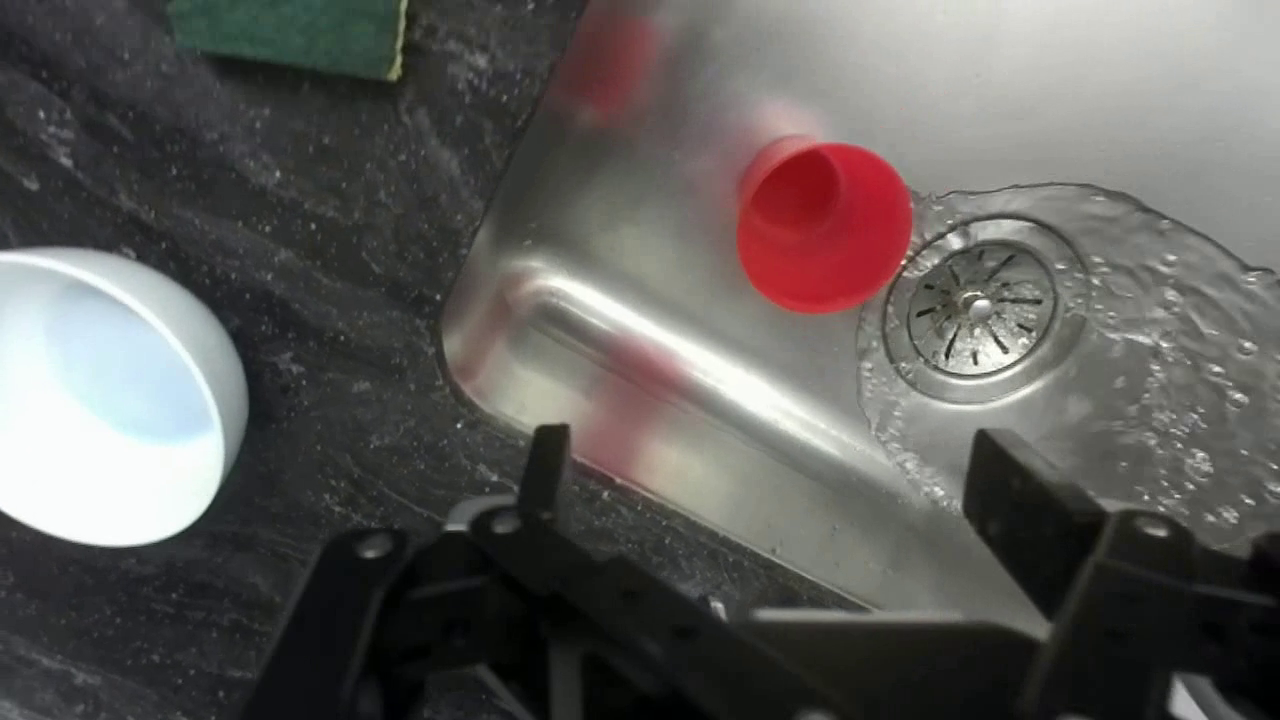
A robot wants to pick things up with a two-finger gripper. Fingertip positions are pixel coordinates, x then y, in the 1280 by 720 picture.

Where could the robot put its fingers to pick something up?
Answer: [[744, 288], [882, 146]]

